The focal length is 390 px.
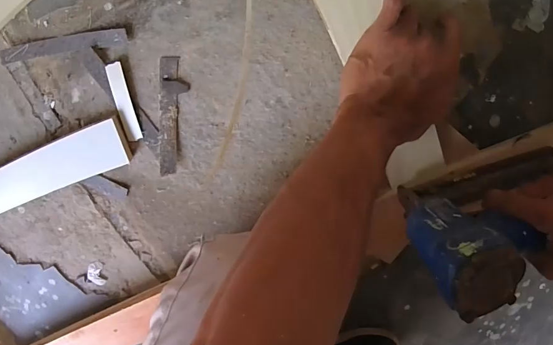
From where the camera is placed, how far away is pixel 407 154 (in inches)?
13.93

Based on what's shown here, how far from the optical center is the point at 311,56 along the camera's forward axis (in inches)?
13.94

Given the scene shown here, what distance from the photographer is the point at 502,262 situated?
21.7 centimetres

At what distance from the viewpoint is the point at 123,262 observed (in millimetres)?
439

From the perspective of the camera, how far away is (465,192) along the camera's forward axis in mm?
326

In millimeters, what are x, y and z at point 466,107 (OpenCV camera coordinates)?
(201, -79, 380)

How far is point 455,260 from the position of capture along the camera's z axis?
0.226 metres

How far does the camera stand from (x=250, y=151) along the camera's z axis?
0.391 meters

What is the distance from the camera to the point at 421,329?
0.507 m

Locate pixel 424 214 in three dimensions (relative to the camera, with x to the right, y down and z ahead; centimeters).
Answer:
(11.6, 3.0, 28.7)

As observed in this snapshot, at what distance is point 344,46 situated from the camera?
31.7 cm
